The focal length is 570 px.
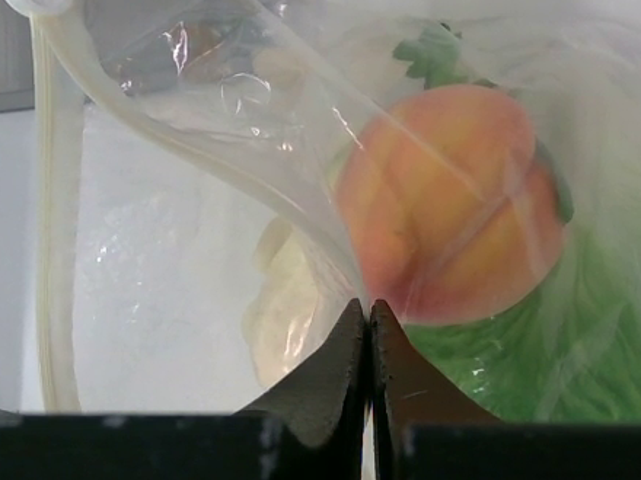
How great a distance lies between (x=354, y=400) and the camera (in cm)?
9.0

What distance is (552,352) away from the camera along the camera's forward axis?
0.857ft

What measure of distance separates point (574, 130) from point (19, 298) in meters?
0.462

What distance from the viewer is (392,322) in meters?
0.139

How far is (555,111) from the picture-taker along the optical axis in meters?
0.279

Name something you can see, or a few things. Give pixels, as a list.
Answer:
- zipper strip (56, 227)

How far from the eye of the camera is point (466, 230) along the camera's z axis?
217 millimetres

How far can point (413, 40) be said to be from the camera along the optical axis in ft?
1.050

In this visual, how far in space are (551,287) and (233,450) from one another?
0.253 metres

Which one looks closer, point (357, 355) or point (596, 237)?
point (357, 355)

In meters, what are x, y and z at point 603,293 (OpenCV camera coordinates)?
(0.135, 0.025, 0.262)

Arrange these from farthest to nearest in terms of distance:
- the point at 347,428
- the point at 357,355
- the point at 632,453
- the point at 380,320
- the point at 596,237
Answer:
the point at 596,237
the point at 380,320
the point at 357,355
the point at 347,428
the point at 632,453

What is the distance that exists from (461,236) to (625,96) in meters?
0.130

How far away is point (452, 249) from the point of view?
21.6 centimetres

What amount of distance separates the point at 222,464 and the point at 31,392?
53.4 cm

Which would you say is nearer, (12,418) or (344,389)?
(12,418)

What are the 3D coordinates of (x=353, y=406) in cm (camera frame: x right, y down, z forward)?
(0.5, 2.5, 8.7)

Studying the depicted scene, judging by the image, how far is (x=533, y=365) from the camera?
261 mm
